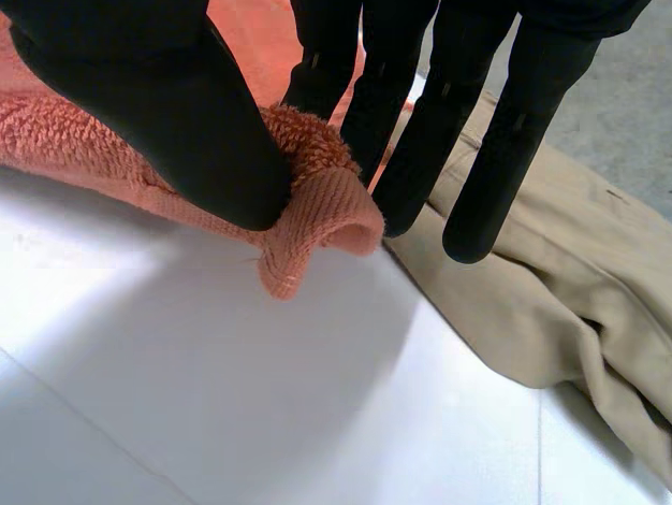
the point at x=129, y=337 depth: 5.0 inches.
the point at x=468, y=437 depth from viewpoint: 6.6 inches.
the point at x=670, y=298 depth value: 7.2 inches.
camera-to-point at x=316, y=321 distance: 6.5 inches.
